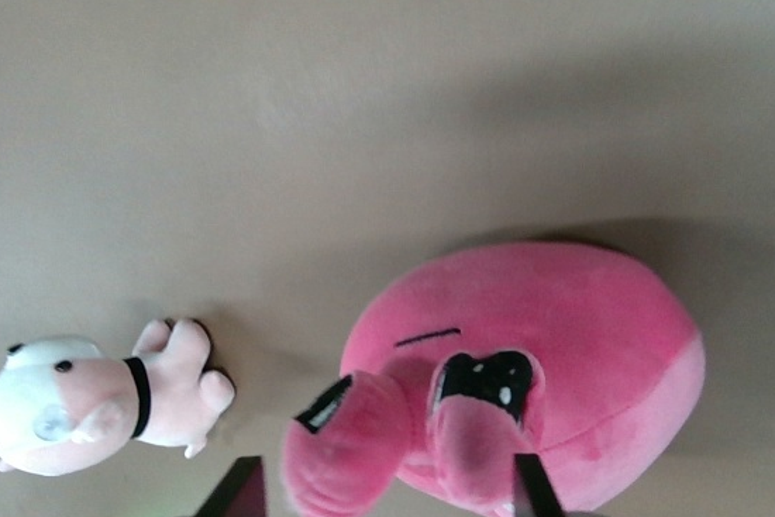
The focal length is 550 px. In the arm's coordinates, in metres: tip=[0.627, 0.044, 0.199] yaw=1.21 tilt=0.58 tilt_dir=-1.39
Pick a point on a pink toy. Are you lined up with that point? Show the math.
Pink toy: at (551, 350)
Going straight down, the gripper lands at: (436, 417)
Offset right in the image ≈ 0.024 m
Offset up in the image ≈ 0.004 m
Image right, in the arm's axes = (cos(yaw), sin(yaw)) = (cos(1.21), sin(1.21)) = (0.353, 0.936)
Image up, in the arm's axes = (-sin(yaw), cos(yaw)) = (-0.936, 0.353)
Move = offset right × image right + offset up × image up = 0.024 × (0.353, 0.936) + 0.004 × (-0.936, 0.353) = (0.005, 0.024) m
Target = tip + move = (0.627, 0.044) + (0.005, 0.024) = (0.632, 0.068) m
Distance to move = √(0.005² + 0.024²) = 0.025 m
Lined up (within 0.02 m)? 0.025 ≥ 0.02, so no
